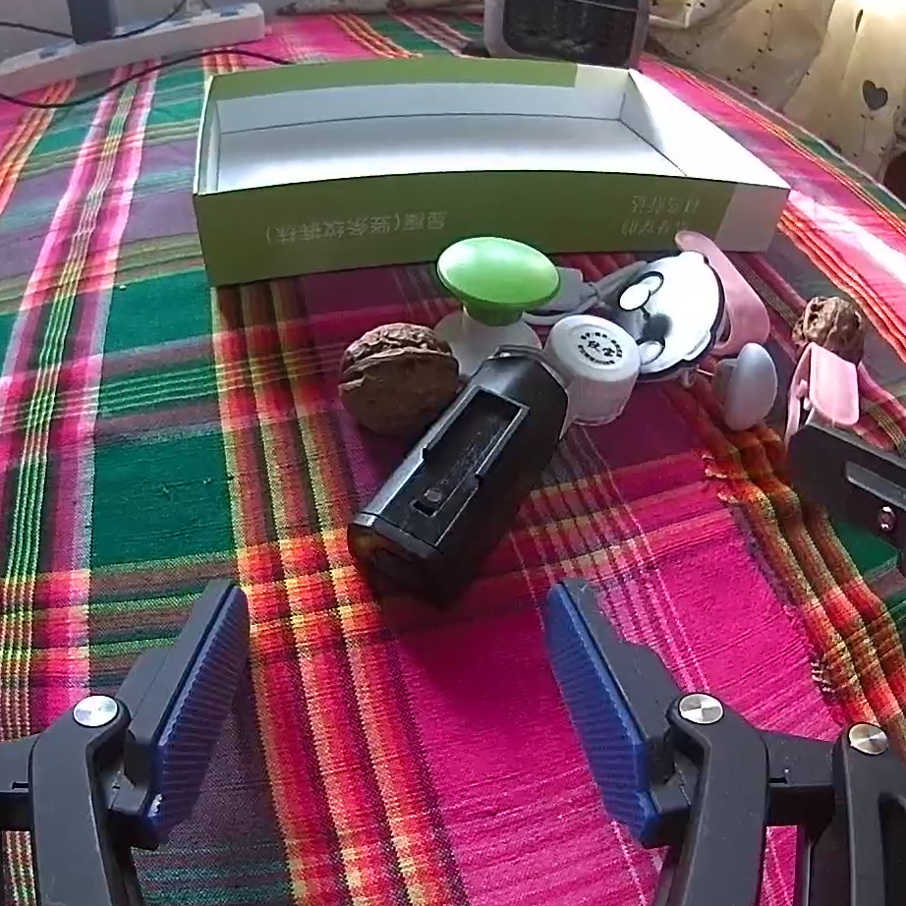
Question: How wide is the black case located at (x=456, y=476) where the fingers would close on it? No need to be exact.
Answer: 3 cm

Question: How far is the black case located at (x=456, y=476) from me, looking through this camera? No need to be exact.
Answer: 13 cm

